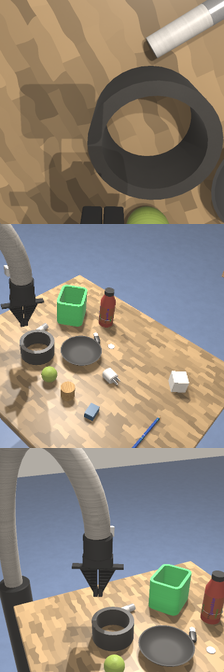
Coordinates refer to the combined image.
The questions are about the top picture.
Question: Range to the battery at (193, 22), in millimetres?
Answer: 182 mm

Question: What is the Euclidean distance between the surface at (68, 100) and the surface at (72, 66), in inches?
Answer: 1.2 in

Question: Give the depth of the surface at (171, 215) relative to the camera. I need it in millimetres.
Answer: 270 mm

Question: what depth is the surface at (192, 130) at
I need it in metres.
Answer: 0.223 m

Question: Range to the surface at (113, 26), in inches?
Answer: 8.0 in

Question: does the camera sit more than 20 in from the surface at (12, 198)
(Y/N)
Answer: N

